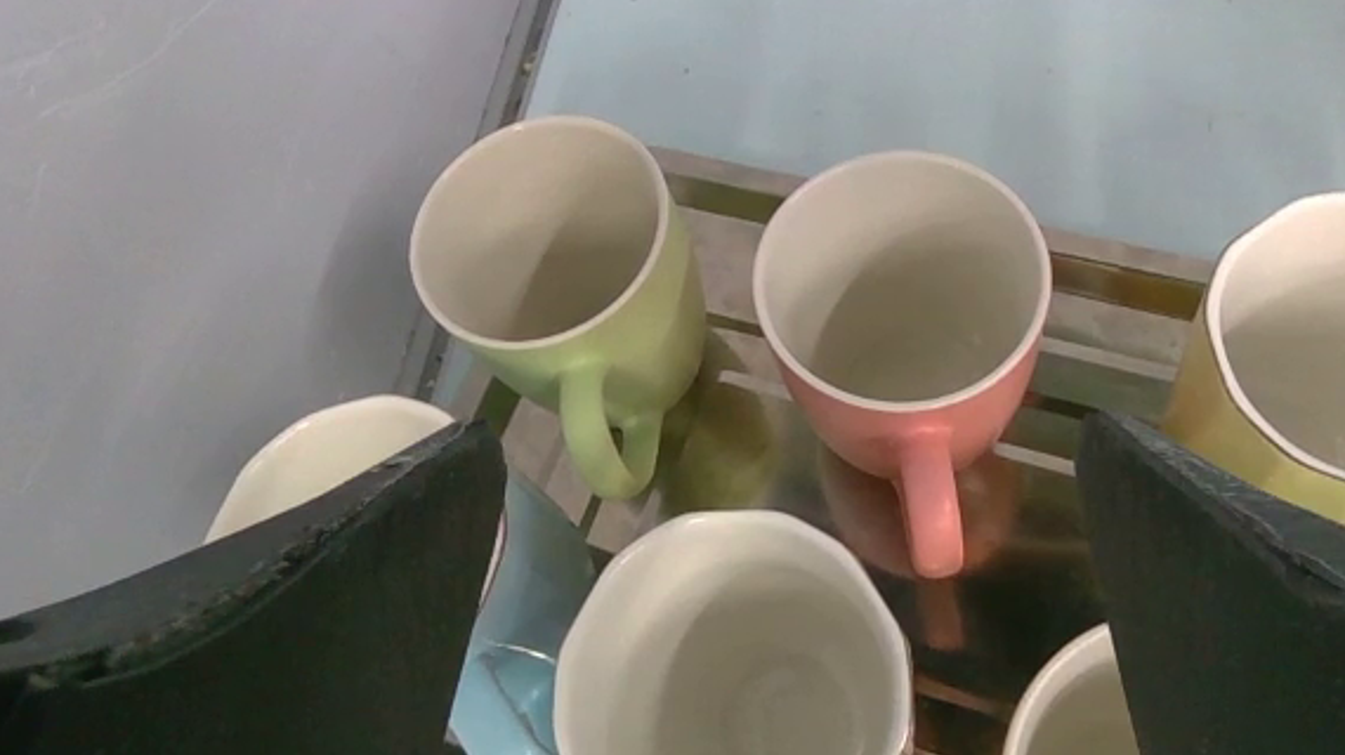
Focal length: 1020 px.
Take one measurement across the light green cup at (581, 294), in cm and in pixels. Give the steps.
Actual size ≈ 7.1 cm
Edge pixels: (496, 373), (677, 207)
Size in the image = √((677 − 496)² + (373 − 207)²) = 246 px
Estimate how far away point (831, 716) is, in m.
0.325
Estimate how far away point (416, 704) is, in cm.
11.6
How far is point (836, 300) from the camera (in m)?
0.345
